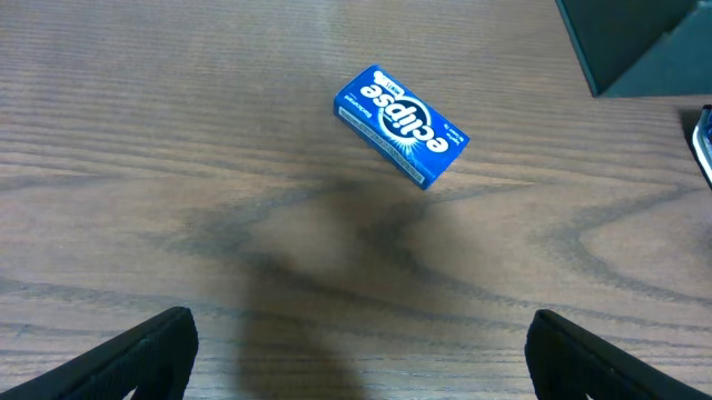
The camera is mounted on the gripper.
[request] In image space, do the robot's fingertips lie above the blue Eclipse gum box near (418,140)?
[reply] No.
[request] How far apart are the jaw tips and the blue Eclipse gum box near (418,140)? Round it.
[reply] ~13 cm.
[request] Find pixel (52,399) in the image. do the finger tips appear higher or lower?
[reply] Higher.
